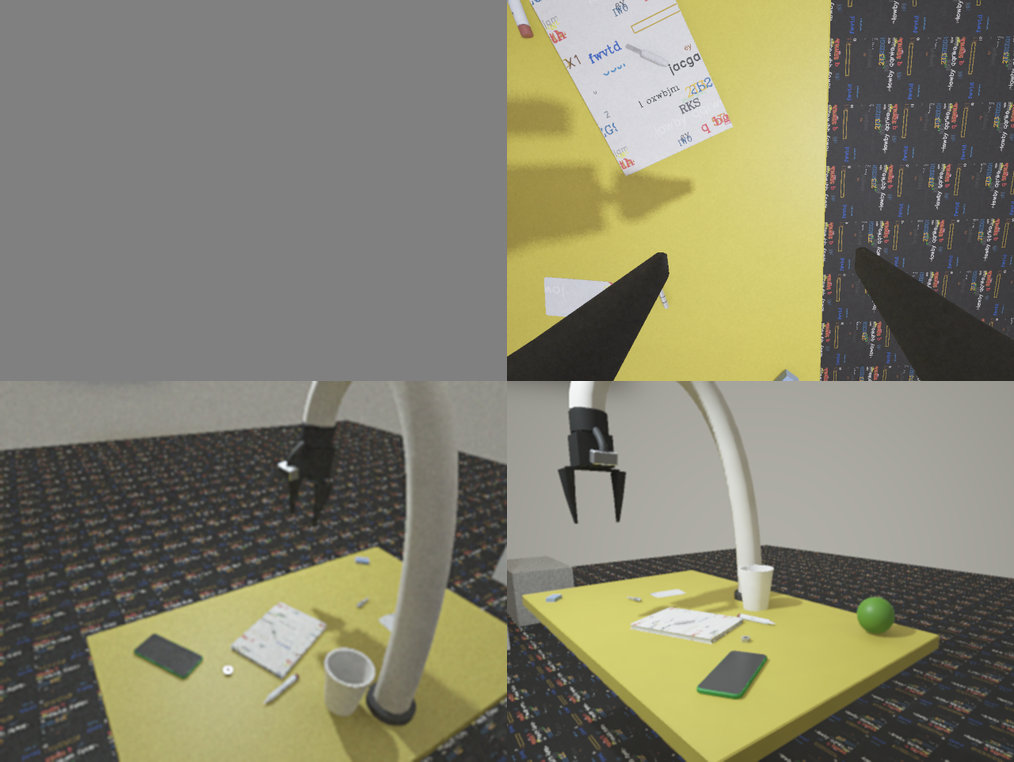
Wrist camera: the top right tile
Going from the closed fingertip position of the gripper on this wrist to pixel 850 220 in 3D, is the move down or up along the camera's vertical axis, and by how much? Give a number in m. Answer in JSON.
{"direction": "down", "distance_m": 0.074}

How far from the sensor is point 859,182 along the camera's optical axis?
0.961m

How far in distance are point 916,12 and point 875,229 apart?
0.701 m

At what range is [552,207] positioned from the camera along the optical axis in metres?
0.337

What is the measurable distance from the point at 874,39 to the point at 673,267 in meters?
0.900

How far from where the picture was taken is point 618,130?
312 millimetres

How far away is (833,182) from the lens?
3.147 ft

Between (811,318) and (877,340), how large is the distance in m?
0.903

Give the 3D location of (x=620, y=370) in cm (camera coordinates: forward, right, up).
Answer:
(38.2, -19.1, -24.5)

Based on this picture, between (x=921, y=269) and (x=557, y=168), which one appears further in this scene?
(x=921, y=269)

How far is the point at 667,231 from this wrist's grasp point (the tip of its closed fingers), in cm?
25.4

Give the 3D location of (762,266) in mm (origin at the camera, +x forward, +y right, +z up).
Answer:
(357, 4, -98)

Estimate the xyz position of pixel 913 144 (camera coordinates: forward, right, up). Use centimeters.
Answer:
(93.9, 51.5, 15.3)

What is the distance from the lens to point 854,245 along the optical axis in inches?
39.53

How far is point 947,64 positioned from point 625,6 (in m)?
0.977

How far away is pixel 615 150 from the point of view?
316 millimetres

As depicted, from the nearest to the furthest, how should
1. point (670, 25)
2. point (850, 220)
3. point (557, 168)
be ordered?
1. point (670, 25)
2. point (557, 168)
3. point (850, 220)

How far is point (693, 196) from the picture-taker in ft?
1.108

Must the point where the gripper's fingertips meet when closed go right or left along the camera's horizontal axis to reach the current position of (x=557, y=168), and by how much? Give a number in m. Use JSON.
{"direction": "left", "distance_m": 0.239}

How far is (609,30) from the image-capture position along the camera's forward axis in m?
0.292

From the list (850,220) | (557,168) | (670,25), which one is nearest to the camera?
(670,25)

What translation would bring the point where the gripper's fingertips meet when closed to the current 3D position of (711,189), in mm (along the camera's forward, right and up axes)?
(217, -59, 32)

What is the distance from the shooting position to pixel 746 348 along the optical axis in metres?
0.379

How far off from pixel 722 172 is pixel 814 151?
0.369ft

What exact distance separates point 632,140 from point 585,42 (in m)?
0.109

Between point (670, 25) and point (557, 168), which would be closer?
point (670, 25)

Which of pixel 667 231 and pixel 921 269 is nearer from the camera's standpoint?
pixel 667 231
